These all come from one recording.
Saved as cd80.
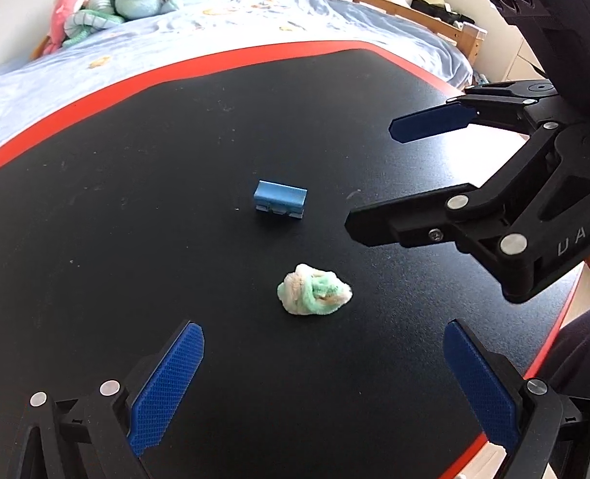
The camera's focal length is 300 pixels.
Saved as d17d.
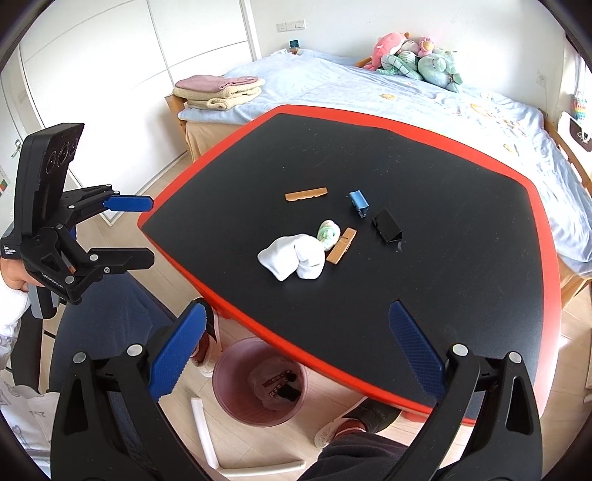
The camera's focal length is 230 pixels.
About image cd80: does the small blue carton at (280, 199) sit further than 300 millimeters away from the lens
nope
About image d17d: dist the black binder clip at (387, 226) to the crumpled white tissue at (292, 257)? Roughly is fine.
124 millimeters
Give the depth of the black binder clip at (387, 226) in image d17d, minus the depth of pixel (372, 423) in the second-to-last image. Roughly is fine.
136 millimeters
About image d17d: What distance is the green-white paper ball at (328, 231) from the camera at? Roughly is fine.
260 millimeters
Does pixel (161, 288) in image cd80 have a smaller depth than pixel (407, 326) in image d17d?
nope
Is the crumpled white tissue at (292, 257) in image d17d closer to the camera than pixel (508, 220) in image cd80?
nope
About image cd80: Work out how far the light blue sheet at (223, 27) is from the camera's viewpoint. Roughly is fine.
668 millimeters
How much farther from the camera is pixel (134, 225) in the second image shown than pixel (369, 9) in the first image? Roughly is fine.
231 millimeters
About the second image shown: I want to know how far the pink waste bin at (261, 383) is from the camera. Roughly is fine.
548 millimeters
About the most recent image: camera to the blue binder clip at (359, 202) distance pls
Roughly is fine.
279 millimeters
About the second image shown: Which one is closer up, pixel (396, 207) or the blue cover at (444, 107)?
pixel (396, 207)
